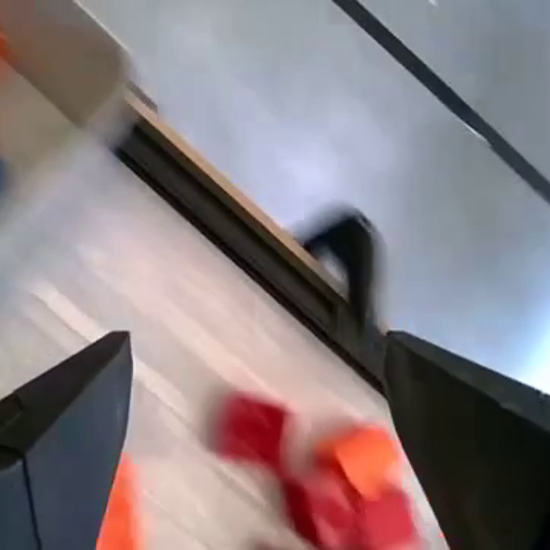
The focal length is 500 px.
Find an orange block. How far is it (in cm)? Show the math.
Pixel: (361, 451)
Opposite edges: (344, 476), (382, 430)
Size in the image = √((382 − 344)² + (476 − 430)²) = 60 px
Physical size ≈ 3.0 cm
Distance = focal length × physical size ÷ size in the image = 500 × 3.0 ÷ 60 = 25.0 cm
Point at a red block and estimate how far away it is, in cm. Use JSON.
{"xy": [320, 504], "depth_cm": 23.0}
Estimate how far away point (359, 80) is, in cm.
142.3
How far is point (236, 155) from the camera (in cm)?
125.0
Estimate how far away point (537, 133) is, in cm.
163.6
